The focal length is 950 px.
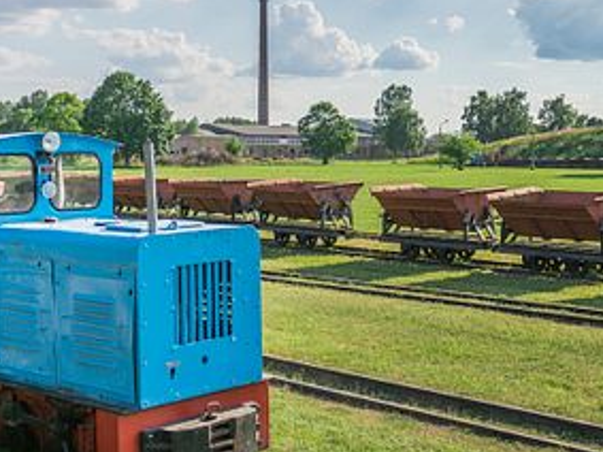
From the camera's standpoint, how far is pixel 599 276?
69.3 feet

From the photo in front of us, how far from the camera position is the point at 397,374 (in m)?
12.3

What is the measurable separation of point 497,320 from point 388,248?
419 inches

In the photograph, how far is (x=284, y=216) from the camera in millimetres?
29327

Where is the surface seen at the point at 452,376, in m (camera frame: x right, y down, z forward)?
(1.90, 1.89, 12.22)

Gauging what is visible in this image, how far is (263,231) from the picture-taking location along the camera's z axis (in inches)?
1128

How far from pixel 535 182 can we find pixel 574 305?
50817 millimetres

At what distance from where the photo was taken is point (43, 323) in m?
8.57

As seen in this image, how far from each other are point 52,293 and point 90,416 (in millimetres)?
1166

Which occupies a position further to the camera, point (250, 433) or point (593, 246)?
point (593, 246)

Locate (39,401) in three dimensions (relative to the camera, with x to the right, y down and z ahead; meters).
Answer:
(-2.31, 1.55, 8.44)

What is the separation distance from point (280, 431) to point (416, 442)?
1360mm

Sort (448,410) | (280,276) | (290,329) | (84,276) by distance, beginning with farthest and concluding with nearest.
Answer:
(280,276) → (290,329) → (448,410) → (84,276)

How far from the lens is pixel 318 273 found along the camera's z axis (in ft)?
72.3

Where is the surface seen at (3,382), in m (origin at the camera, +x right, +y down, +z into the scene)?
(-2.73, 1.43, 8.73)

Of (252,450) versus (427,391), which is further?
(427,391)

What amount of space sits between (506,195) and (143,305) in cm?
1892

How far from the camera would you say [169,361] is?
800 centimetres

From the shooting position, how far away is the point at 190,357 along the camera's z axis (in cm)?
815

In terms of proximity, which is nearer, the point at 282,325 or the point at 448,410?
the point at 448,410

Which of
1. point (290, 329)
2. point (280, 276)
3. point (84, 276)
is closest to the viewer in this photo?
point (84, 276)

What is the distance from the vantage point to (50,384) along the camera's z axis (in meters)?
8.53

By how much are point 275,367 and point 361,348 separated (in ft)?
5.13
